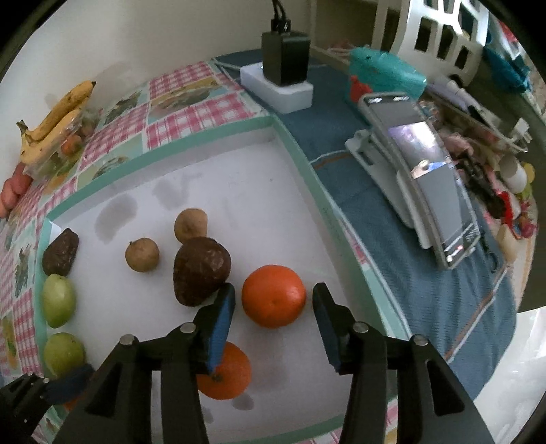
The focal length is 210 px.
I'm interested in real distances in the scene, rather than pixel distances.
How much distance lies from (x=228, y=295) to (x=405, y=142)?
0.173 m

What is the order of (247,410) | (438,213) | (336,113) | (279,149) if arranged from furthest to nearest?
(336,113) → (279,149) → (438,213) → (247,410)

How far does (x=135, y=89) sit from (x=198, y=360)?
490mm

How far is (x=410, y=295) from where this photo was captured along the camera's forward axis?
12.7 centimetres

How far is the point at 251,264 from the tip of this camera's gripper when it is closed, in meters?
0.025

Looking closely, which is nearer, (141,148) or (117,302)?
(117,302)

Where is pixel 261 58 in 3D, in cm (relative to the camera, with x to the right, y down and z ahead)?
(-2.1, -34.7, 30.5)

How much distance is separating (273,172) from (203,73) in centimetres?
29.2

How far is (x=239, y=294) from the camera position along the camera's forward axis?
13.2cm

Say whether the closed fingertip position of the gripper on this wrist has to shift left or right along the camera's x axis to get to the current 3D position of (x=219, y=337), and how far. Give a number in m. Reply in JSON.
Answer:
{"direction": "left", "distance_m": 0.024}

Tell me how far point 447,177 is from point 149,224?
0.865 ft

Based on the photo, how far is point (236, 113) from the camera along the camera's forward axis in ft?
0.666

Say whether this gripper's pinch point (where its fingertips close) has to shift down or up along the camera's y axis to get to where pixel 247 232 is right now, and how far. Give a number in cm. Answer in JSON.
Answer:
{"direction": "up", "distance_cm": 3.9}

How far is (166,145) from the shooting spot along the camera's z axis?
0.513 feet

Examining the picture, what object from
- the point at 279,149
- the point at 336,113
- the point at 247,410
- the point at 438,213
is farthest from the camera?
the point at 336,113

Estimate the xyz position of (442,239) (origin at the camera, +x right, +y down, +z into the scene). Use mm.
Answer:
(133, 4, 124)

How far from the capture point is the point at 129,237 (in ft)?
0.497

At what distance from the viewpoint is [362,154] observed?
0.595 feet

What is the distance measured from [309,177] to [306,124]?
10.2 cm

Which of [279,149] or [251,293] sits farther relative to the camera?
[279,149]

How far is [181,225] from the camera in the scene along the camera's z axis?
13.1cm

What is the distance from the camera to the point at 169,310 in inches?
5.01

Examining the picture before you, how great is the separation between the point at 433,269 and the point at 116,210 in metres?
0.293

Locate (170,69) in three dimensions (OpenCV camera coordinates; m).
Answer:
(-0.218, -0.355, 0.305)

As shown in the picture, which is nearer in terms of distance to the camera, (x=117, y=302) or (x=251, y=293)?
(x=251, y=293)

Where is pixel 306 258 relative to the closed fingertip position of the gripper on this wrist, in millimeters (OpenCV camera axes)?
(23, -21, 12)

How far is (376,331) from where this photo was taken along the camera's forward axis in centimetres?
7.1
